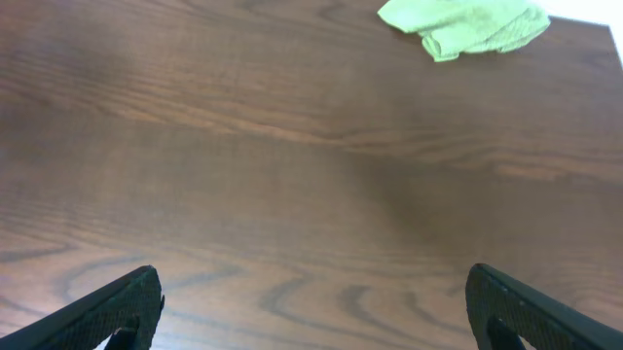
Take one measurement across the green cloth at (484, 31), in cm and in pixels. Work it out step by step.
Actual span ≈ 23.0 cm
Edge pixels: (403, 31), (542, 31)
Span in pixels = 542 − 403 = 139 px
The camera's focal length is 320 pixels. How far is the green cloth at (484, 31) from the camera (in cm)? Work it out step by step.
Distance from the camera = focal length × actual span / span in pixels = 320 × 23.0 / 139 = 52.9 cm
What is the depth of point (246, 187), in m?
0.42
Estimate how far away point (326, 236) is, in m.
0.41
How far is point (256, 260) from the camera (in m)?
0.39
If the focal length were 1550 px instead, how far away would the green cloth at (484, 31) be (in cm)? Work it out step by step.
Distance from the camera = focal length × actual span / span in pixels = 1550 × 23.0 / 139 = 256.5 cm
